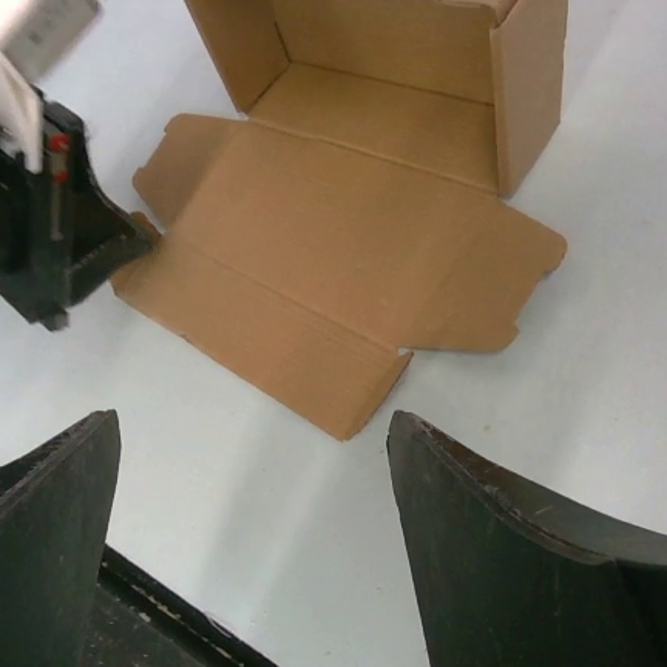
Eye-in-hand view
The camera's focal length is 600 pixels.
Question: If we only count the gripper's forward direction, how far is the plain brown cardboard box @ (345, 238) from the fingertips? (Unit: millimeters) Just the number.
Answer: 161

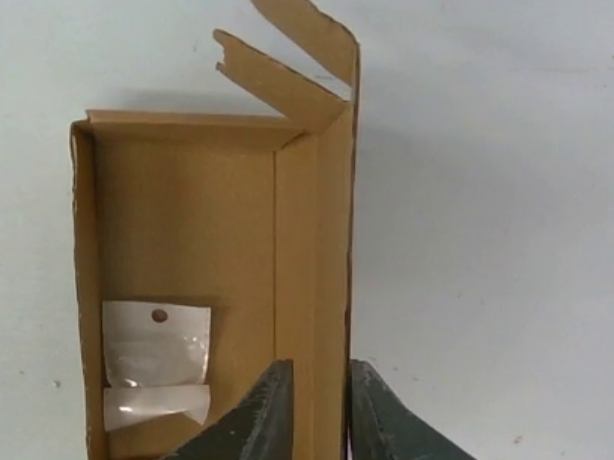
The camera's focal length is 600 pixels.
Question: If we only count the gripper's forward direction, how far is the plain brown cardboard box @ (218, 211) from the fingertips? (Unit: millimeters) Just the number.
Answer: 142

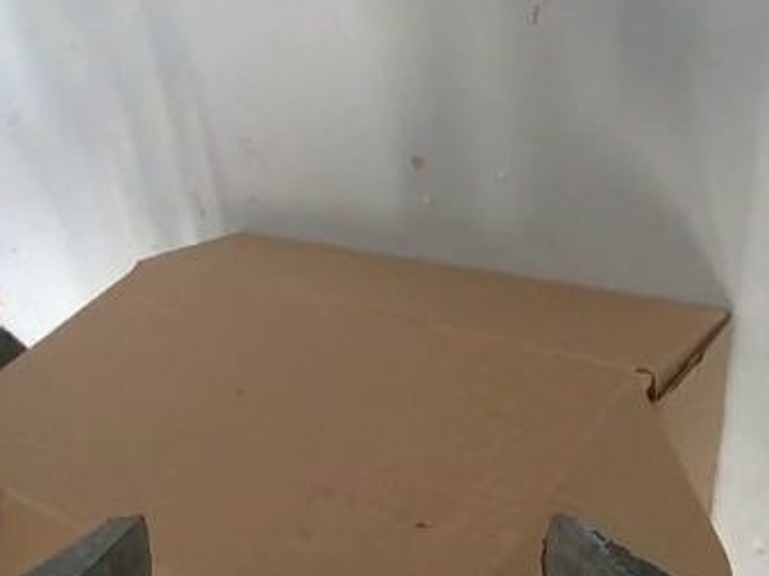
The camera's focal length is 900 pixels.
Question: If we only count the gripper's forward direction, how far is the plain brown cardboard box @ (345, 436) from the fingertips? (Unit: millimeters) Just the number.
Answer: 42

